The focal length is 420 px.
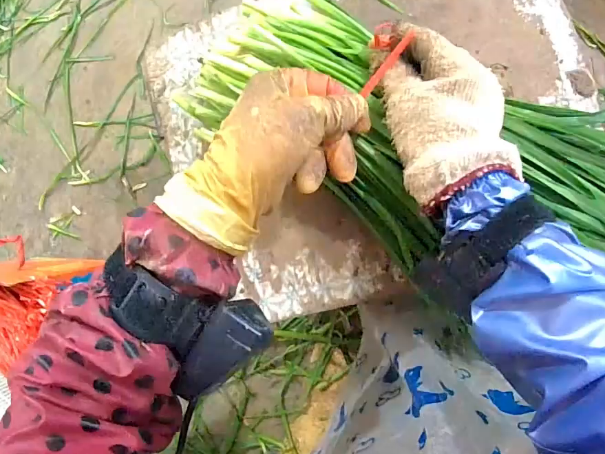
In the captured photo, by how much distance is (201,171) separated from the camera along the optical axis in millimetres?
227

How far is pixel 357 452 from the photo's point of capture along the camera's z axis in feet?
0.889

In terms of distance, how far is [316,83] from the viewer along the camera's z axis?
25.7 centimetres

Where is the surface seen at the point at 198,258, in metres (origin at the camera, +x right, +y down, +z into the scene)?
(-0.055, 0.016, 0.219)

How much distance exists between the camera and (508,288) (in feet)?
0.713

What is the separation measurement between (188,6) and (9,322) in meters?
0.615

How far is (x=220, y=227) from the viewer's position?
0.732 feet

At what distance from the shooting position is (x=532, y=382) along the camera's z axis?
0.199 m

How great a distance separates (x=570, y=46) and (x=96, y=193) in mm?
783

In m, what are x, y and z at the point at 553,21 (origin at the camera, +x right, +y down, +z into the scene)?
(0.246, -0.217, 0.334)

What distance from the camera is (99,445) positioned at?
0.626ft

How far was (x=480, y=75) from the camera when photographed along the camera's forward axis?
0.807 ft

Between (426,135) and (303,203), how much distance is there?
0.160 metres

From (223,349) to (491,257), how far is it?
0.538ft

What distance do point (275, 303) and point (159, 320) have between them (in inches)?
7.38

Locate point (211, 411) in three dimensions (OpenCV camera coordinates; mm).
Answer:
(-180, 355, 753)

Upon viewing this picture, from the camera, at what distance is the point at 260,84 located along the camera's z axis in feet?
0.794
